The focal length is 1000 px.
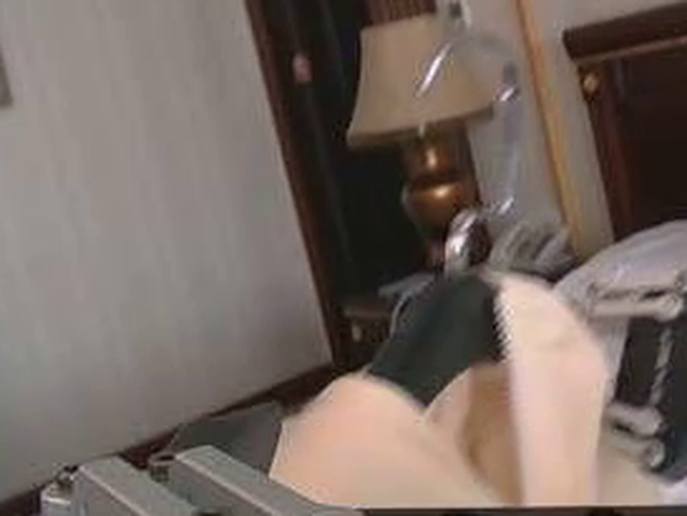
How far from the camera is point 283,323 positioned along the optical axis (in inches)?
163.73

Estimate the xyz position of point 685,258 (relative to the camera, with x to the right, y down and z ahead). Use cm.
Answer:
(72.6, 0.1, 204.2)

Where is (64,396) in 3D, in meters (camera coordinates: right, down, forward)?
(-0.982, 0.487, 3.705)

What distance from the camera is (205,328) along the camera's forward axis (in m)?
3.98

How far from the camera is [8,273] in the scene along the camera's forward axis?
141.62 inches

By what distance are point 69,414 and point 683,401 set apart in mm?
3522

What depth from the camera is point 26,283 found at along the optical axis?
3.63 m

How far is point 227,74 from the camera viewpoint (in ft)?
13.16

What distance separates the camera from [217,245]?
13.123 ft

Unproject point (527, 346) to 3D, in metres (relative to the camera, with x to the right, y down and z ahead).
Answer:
(0.077, 0.037, 0.411)

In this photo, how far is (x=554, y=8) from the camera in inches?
103.63

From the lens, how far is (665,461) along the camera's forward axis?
40.9 cm

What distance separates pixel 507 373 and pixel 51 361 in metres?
3.45

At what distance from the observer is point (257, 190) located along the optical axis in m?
4.09
